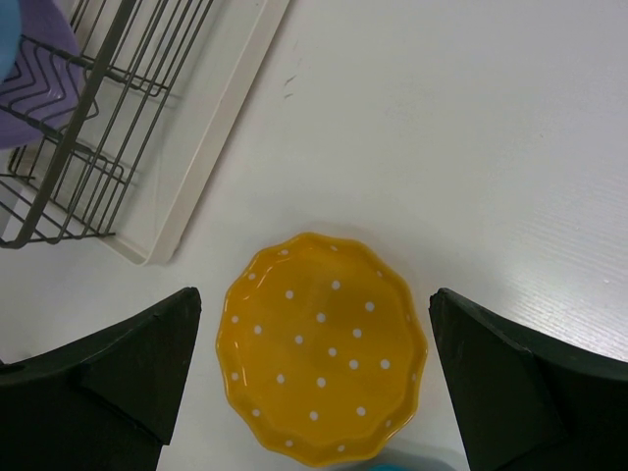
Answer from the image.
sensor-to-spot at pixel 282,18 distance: 40.9 cm
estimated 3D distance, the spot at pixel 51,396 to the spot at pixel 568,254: 32.2 cm
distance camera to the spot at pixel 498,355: 9.3 cm
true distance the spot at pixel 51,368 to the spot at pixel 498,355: 9.8 cm
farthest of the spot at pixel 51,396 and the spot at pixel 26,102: The spot at pixel 26,102
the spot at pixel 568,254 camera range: 28.8 cm
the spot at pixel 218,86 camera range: 41.8 cm
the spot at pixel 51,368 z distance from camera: 7.4 cm
